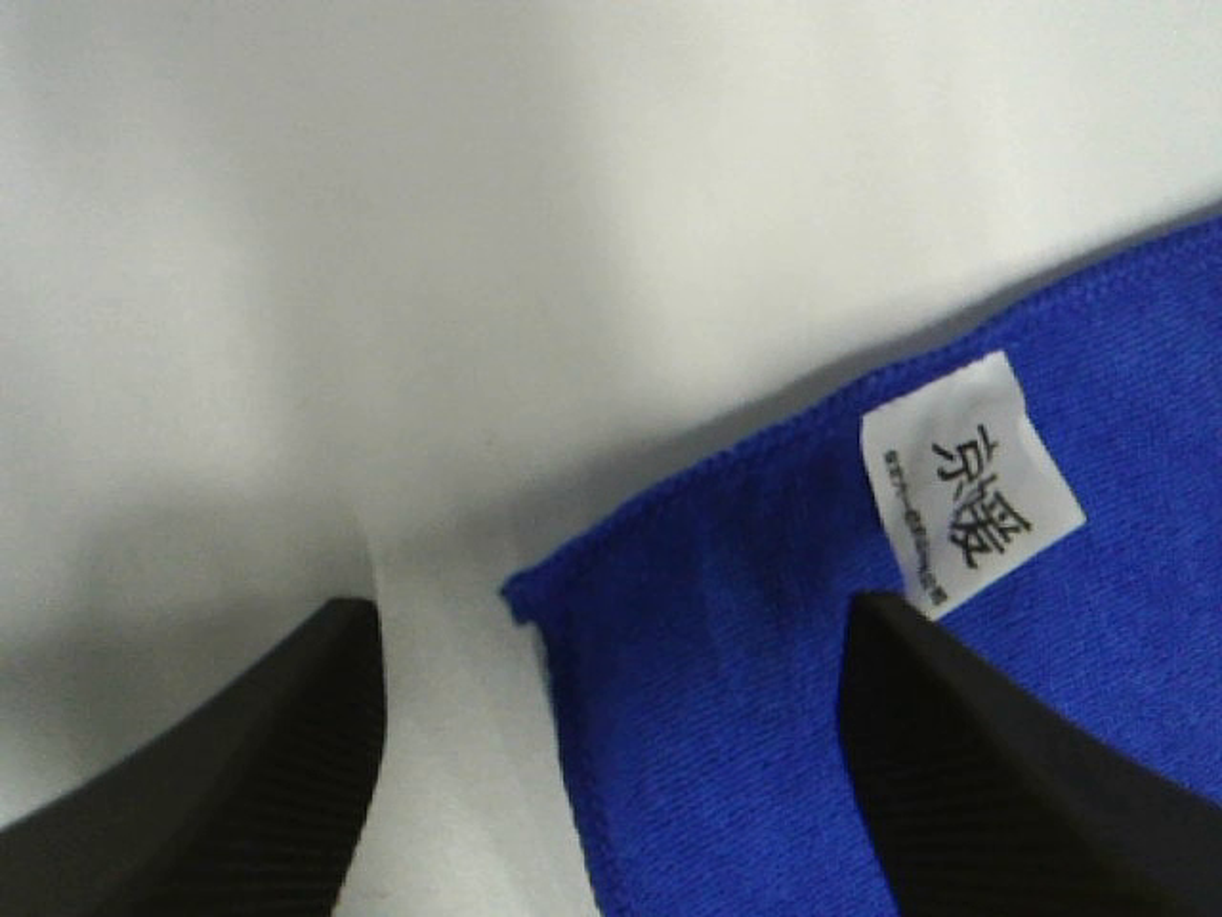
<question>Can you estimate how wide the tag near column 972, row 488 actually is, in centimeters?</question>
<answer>2.5 cm</answer>
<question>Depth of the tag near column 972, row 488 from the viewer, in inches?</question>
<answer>5.3 in</answer>
